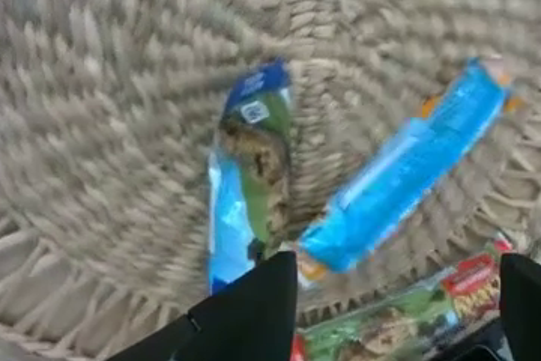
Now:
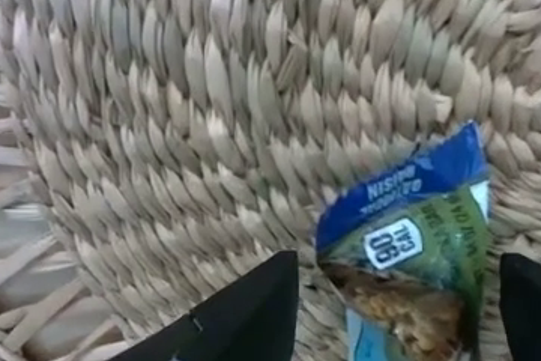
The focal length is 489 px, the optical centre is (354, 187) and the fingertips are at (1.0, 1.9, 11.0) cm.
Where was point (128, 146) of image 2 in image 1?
[24, 80]
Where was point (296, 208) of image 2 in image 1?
[150, 116]
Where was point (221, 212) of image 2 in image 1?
[98, 123]
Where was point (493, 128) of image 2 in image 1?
[261, 60]
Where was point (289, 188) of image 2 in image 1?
[144, 103]
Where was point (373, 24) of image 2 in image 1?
[189, 2]
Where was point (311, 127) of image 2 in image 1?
[156, 63]
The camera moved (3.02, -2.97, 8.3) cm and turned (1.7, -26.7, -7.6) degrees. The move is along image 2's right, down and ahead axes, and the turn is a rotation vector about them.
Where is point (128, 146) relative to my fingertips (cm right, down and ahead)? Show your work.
In image 1: (24, 80)
Lens distortion: small
With the camera's turn undone = (24, 80) rotated by (-1.7, 26.7, 7.6) degrees = (304, 89)
Parallax in x = 304 - 128 = 176 px
Pixels from centre = 304 - 354 = -50 px
Depth = (focal length * move right - pixels from centre * move ahead) / parallax = (489 * 3.02 - (-50) * 8.3) / 176 = (1476.78 - (-415)) / 176 = 1891.78 / 176 = 10.7 cm
Right of the camera = (x - centre x) * depth / focal length = (128 - 354) * 10.7 / 489 = -4.9 cm
Down from the camera = (y - centre y) * depth / focal length = (146 - 187) * 10.7 / 489 = -0.9 cm
From the fingertips = (right, down, depth) - fingertips = (-4.9, -0.9, 10.7) - (1.0, 1.9, 11.0) = (-5.9, -2.8, -0.3) cm
Would closing now pinch that exact spot? no
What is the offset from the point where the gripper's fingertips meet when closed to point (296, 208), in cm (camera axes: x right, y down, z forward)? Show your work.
In image 1: (150, 116)
Lens distortion: small
With the camera's turn undone = (150, 116) rotated by (-1.7, 26.7, 7.6) degrees = (398, 126)
Parallax in x = 398 - 296 = 102 px
Pixels from centre = 398 - 354 = 44 px
Depth = (focal length * move right - pixels from centre * move ahead) / parallax = (489 * 3.02 - 44 * 8.3) / 102 = (1476.78 - 365.2) / 102 = 1111.58 / 102 = 10.9 cm
Right of the camera = (x - centre x) * depth / focal length = (296 - 354) * 10.9 / 489 = -1.3 cm
Down from the camera = (y - centre y) * depth / focal length = (208 - 187) * 10.9 / 489 = 0.5 cm
From the fingertips = (right, down, depth) - fingertips = (-1.3, 0.5, 10.9) - (1.0, 1.9, 11.0) = (-2.3, -1.4, -0.1) cm
Would closing now pinch that exact spot? maybe
